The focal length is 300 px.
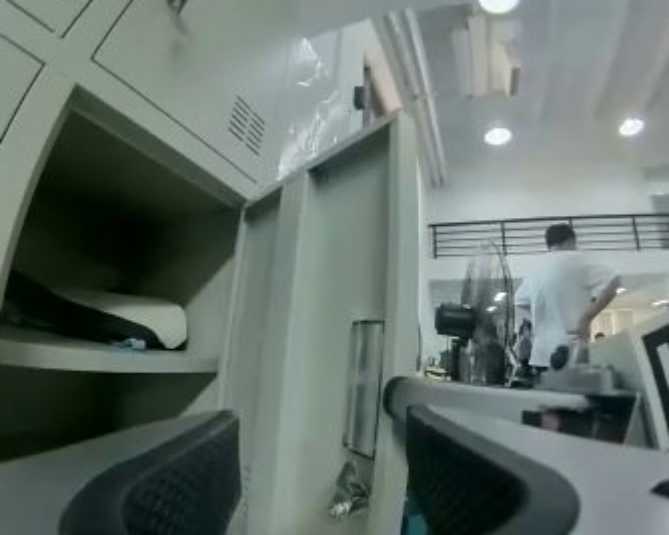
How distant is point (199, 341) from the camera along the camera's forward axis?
1.392 ft

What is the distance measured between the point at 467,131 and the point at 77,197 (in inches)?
246.59

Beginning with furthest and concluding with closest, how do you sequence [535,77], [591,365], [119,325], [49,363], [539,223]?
[539,223]
[535,77]
[119,325]
[49,363]
[591,365]

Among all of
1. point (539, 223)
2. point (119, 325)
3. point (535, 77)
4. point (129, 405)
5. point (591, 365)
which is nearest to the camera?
point (591, 365)

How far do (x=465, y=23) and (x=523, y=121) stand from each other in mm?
2261

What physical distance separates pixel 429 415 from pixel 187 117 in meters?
0.346

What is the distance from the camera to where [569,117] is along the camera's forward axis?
432.3cm

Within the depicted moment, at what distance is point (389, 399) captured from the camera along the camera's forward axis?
157 mm

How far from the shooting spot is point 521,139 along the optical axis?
17.060 ft

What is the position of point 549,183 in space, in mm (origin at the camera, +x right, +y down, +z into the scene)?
(4282, -1668, 5210)

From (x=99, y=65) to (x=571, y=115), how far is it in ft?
21.418

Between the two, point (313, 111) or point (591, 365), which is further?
point (313, 111)

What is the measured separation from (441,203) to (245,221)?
6479 mm

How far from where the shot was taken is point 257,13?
15.35 inches

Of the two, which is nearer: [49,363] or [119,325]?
[49,363]

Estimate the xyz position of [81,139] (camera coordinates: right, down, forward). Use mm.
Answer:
(-259, -133, 240)

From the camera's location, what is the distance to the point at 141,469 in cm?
4.5

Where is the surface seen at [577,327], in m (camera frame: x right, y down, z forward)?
(1.406, 0.345, 1.471)

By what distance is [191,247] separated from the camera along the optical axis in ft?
1.538

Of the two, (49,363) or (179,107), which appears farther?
(179,107)

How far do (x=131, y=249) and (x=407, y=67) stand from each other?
4.613m

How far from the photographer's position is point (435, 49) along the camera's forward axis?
3829 mm

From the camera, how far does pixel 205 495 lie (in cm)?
6.3
